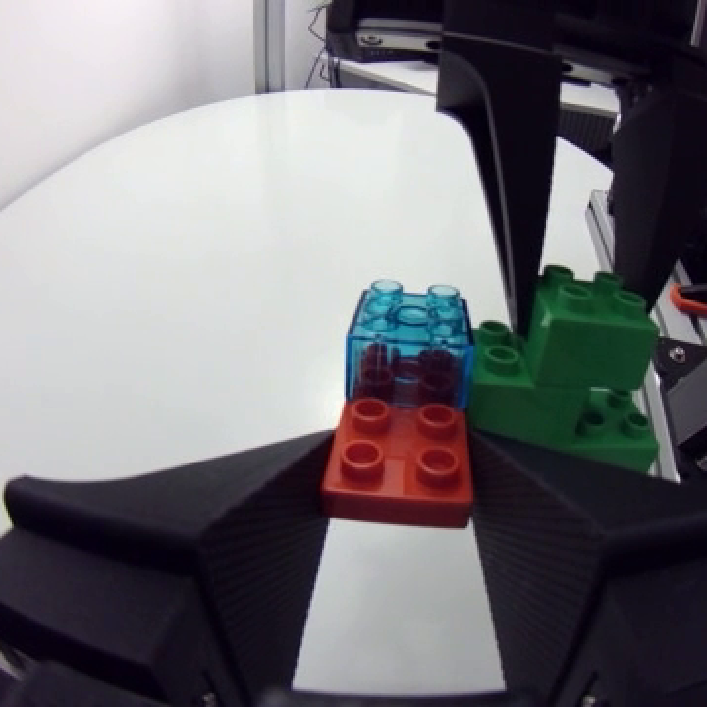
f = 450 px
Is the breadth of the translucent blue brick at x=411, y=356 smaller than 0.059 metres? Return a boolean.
true
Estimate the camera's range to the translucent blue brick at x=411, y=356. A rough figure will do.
0.11 metres
